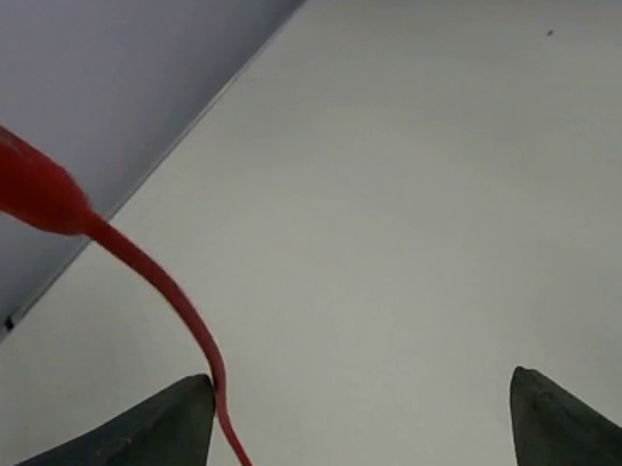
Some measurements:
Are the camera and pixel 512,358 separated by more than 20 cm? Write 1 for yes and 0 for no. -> 1
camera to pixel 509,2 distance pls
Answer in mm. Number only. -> 539
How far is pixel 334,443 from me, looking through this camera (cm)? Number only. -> 39.1
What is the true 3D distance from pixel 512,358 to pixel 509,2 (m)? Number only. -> 0.314
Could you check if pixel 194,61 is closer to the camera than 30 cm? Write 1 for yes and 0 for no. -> 0
